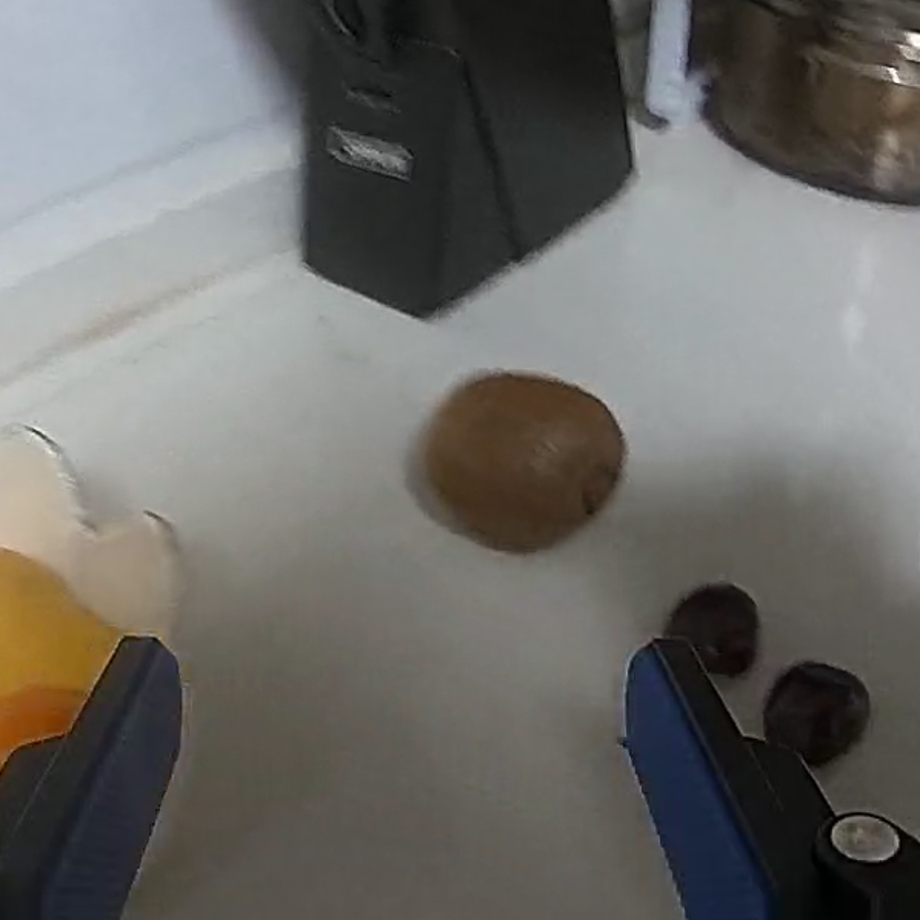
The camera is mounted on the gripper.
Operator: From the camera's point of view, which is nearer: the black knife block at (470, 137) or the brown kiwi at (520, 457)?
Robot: Looks like the brown kiwi.
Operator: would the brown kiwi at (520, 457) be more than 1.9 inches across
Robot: Yes
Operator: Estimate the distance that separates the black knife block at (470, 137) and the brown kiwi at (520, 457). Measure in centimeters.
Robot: approx 15.5 centimeters
